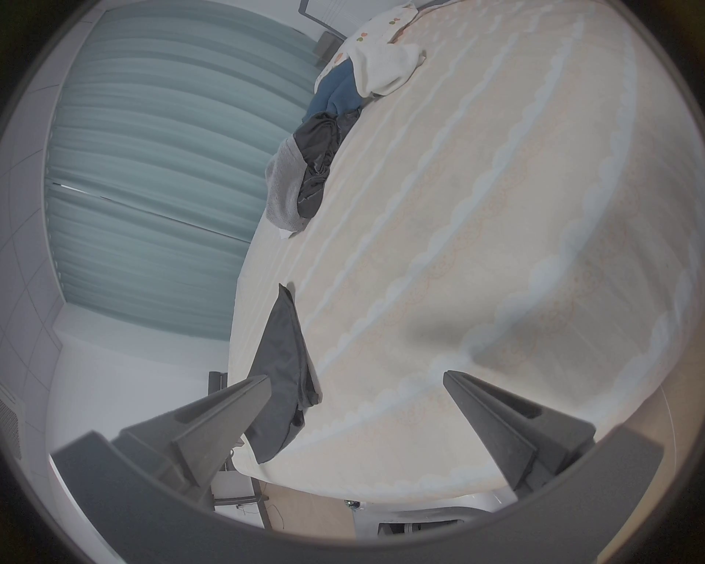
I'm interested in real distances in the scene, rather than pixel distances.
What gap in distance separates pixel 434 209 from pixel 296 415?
1.043 ft

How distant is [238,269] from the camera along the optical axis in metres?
1.726

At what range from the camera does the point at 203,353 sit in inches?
79.10

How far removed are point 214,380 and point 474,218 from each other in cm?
282.9

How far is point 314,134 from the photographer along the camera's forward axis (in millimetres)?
343

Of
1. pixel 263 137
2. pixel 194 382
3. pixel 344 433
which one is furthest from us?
pixel 194 382

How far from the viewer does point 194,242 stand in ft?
4.528

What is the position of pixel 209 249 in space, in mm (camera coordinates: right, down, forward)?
(-1311, -308, 1474)

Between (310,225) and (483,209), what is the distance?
1.046 ft

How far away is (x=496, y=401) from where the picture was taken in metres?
0.052

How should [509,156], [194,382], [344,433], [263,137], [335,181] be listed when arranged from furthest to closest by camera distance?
1. [194,382]
2. [263,137]
3. [335,181]
4. [344,433]
5. [509,156]

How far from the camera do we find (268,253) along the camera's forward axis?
64.6 centimetres

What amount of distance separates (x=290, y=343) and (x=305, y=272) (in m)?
0.126

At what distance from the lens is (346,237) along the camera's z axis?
0.255 metres

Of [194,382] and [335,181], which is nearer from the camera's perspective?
[335,181]

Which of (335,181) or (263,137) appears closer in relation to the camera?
(335,181)

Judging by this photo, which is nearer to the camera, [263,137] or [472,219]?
[472,219]

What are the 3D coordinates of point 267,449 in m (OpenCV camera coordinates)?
(-0.177, 0.348, 0.297)

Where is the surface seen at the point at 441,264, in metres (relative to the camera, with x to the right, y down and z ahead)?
(0.068, -0.014, 0.137)

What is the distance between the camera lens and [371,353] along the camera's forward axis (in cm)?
17.2

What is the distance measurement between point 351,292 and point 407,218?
3.97 inches

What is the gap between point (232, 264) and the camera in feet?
5.471

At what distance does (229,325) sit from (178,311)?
2.202ft
